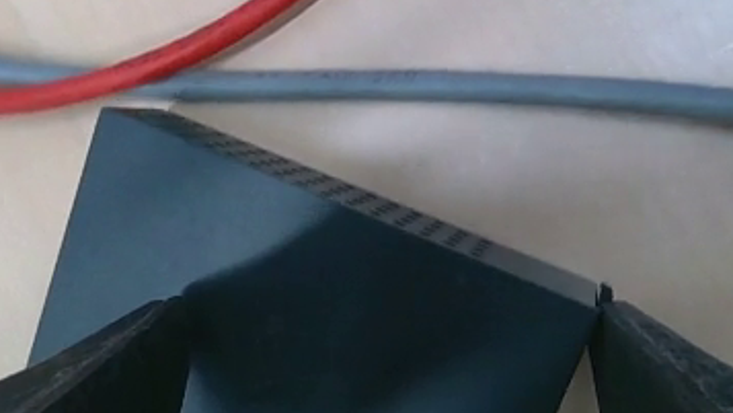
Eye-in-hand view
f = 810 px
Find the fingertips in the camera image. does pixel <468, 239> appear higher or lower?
Higher
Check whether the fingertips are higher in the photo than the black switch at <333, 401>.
Yes
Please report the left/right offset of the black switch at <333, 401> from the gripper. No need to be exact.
Left 1 centimetre
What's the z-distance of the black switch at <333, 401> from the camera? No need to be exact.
14 centimetres
